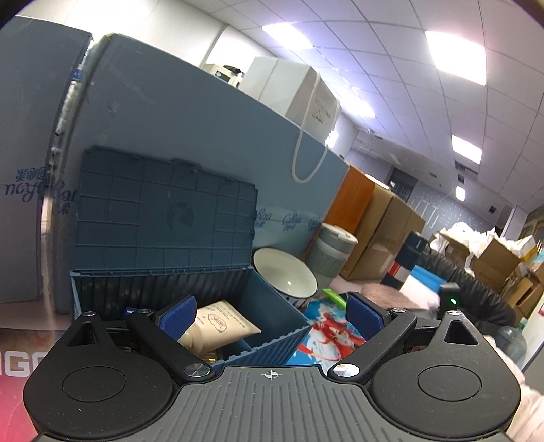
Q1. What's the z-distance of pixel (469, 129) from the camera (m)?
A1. 2.596m from the camera.

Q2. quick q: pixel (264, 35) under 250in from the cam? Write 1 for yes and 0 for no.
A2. 1

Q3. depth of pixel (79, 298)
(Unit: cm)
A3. Around 16.3cm.

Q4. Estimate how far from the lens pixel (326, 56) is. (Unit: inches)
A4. About 120.6in.

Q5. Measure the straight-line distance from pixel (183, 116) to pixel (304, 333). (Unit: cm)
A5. ~24.3cm

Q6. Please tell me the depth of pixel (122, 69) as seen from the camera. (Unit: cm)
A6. The camera is 13.8cm from pixel (122, 69).

